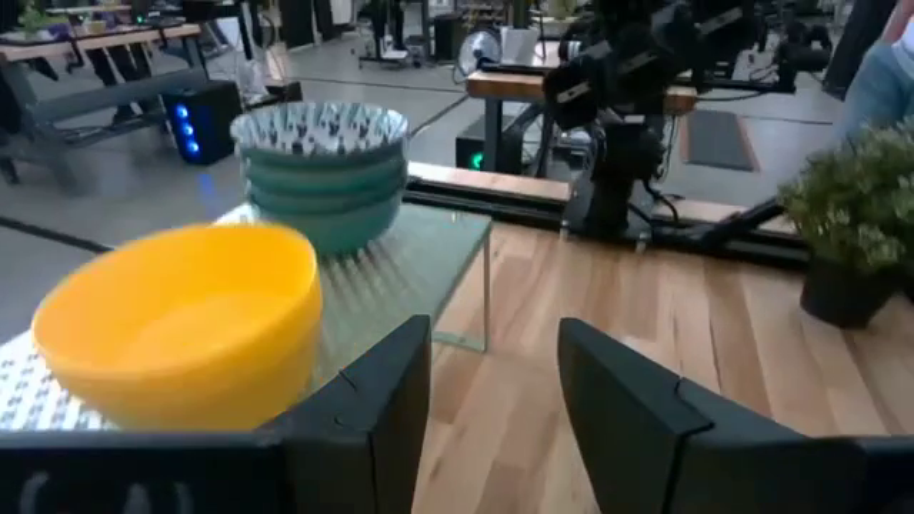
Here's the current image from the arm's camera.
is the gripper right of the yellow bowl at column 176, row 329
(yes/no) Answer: Yes
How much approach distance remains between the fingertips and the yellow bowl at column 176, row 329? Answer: The axial distance from the jaws to the yellow bowl at column 176, row 329 is 12.6 cm.
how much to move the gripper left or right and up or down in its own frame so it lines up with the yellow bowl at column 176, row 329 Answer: The sideways and vertical offset from the gripper's axis to the yellow bowl at column 176, row 329 is 16.6 cm to the left and 6.5 cm down.
